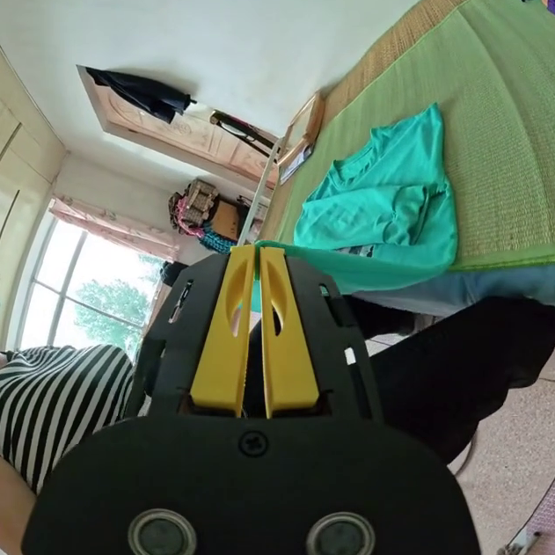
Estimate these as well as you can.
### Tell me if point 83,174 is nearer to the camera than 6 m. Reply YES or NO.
YES

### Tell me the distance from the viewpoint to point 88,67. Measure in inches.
43.2 in

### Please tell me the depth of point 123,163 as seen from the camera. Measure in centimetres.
274.4 cm

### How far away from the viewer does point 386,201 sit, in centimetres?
56.2 cm

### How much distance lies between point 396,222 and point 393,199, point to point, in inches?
2.7 in

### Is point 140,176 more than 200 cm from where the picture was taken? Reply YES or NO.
YES

